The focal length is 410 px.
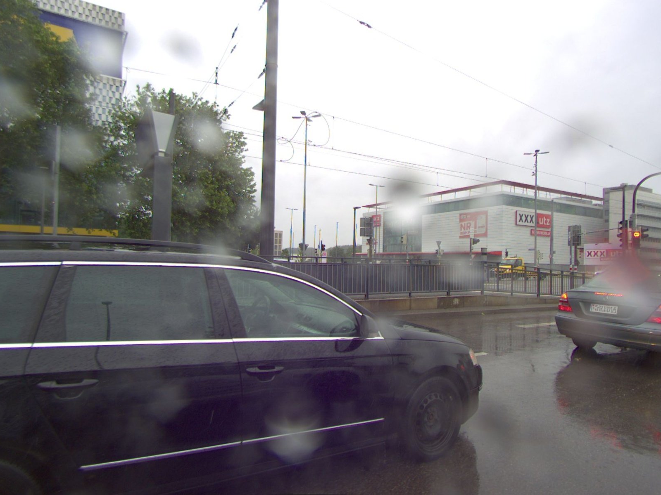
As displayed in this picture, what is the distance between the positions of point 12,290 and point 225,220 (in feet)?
114

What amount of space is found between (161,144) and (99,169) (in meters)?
26.8

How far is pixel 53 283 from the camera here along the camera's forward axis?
6.02ft

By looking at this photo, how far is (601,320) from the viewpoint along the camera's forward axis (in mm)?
6152

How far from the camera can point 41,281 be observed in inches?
75.4

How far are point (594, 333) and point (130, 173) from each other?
124 ft

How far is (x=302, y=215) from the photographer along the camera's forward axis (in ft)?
117

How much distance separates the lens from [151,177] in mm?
7411

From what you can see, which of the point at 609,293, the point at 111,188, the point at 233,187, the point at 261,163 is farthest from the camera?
the point at 233,187

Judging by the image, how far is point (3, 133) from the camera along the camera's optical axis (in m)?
27.0

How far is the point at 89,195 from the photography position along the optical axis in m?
34.2

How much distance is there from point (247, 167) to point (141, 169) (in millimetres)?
31868

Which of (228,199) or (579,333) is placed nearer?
(579,333)

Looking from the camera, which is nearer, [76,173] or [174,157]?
[76,173]

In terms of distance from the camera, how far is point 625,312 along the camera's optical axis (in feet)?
19.4

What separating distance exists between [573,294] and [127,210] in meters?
34.1

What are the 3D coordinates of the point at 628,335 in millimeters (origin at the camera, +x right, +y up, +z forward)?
(4183, -1193, 5888)

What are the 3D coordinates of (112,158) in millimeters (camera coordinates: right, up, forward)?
(-18634, 7309, 34142)

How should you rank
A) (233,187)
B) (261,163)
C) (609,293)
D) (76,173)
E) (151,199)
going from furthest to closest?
(233,187), (76,173), (261,163), (151,199), (609,293)

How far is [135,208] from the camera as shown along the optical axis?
34013mm

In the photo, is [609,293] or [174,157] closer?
[609,293]

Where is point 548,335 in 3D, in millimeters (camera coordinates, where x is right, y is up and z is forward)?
(3474, -1363, 6637)

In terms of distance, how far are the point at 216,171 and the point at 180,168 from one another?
3.00 metres
